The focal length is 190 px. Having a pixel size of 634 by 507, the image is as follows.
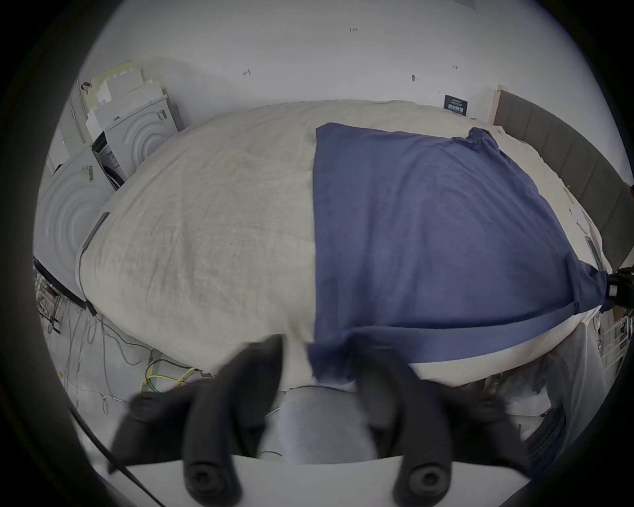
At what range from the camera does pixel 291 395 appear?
0.423 feet

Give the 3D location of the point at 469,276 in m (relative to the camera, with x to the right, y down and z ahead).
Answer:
(0.162, 0.024, 0.156)

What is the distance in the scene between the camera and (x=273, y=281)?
178 mm

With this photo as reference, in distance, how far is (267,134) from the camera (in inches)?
16.79

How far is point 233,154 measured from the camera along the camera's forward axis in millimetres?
369

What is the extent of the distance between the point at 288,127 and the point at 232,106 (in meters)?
0.910

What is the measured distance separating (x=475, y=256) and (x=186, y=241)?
372 mm

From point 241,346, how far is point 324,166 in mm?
277

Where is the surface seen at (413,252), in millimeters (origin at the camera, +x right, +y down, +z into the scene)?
(99, -2, 177)

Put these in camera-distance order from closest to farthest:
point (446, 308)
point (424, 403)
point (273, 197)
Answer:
point (424, 403) < point (446, 308) < point (273, 197)

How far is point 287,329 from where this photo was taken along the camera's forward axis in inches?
5.97

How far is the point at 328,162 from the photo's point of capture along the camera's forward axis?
29.3 centimetres

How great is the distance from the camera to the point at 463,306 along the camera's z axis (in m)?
0.140

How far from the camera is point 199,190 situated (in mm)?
296

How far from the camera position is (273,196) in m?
0.253

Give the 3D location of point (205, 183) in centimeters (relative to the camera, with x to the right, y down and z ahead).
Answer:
(-21.9, -13.9, 30.8)

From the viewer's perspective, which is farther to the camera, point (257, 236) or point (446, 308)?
point (257, 236)

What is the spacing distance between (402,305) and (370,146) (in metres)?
0.320

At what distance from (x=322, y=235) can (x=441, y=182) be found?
22.6 cm

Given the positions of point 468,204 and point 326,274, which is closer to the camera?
point 326,274

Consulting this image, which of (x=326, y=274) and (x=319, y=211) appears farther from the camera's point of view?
(x=319, y=211)

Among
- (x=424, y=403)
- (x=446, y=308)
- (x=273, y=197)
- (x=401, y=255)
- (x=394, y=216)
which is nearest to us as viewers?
(x=424, y=403)

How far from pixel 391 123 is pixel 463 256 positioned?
477 millimetres
